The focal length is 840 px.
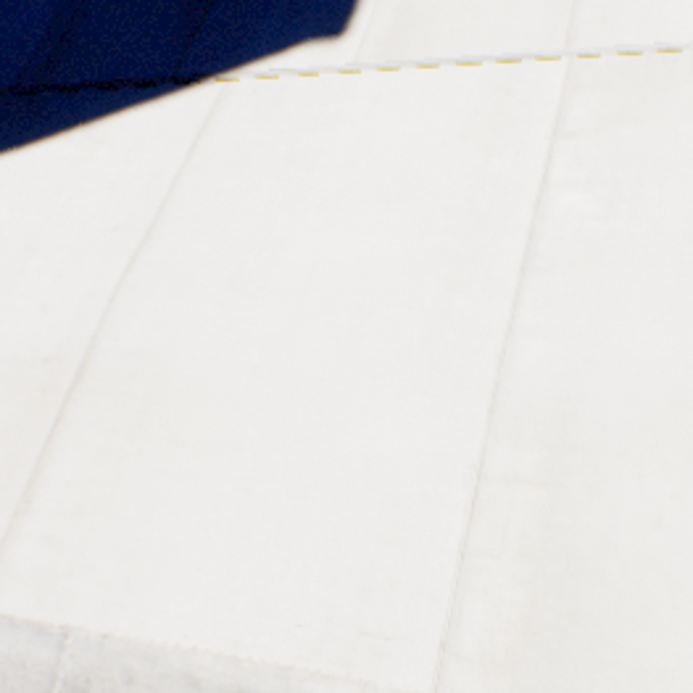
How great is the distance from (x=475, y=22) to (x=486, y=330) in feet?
7.03

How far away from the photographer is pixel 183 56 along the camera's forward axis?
566 cm

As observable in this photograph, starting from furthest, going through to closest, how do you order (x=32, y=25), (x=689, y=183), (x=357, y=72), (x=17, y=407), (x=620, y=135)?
(x=32, y=25) → (x=357, y=72) → (x=17, y=407) → (x=620, y=135) → (x=689, y=183)

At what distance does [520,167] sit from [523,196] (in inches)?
7.7

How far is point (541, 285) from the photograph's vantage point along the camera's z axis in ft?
11.8

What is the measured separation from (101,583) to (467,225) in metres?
2.21

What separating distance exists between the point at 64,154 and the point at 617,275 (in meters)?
3.57

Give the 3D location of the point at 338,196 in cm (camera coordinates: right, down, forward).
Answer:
(0, -77, 441)

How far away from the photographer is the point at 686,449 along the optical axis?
2935 mm

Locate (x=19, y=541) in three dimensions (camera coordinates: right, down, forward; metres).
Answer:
(-1.37, 0.85, 4.07)

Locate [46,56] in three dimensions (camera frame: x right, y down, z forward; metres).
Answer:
(-1.93, -1.96, 6.26)

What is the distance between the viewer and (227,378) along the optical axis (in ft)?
13.2

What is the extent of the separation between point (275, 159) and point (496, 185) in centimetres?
133

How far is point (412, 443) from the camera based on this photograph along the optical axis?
3445mm

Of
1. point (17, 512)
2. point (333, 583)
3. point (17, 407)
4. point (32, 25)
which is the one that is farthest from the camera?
point (32, 25)

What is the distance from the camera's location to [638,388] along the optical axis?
10.3 feet

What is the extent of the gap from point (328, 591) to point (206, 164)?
265 centimetres

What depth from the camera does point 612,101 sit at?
404 centimetres

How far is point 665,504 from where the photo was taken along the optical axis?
2.88m

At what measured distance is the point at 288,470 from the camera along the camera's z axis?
11.9 ft

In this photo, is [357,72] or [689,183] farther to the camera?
[357,72]

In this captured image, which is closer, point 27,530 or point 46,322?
point 27,530

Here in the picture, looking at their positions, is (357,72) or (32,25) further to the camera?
(32,25)
